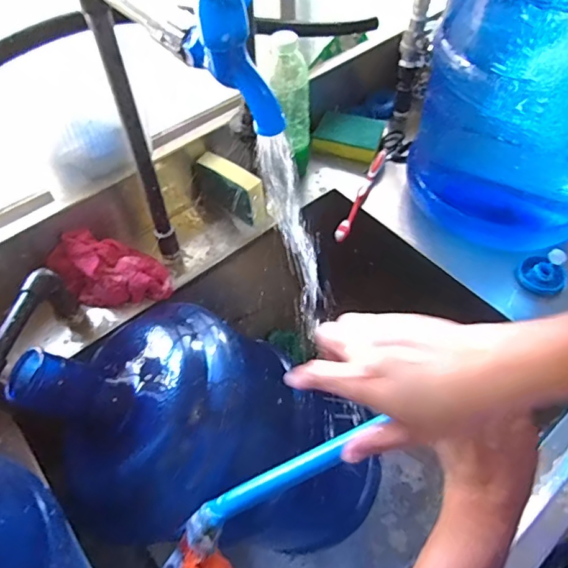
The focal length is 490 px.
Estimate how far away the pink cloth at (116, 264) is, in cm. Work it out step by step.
Edge pixels: (53, 248), (166, 298)
Physical size: about 15.9 cm
Apparent size = sqrt((166 - 53)^2 + (298 - 248)^2) = 124 px
Depth = focal length * physical size / apparent size = 490 * 15.9 / 124 = 62.8 cm
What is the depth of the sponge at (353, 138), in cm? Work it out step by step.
Edge pixels: (315, 128), (379, 144)
Physical size: about 10.7 cm
Apparent size = sqrt((379 - 315)^2 + (144 - 128)^2) = 66 px
Depth = focal length * physical size / apparent size = 490 * 10.7 / 66 = 79.4 cm
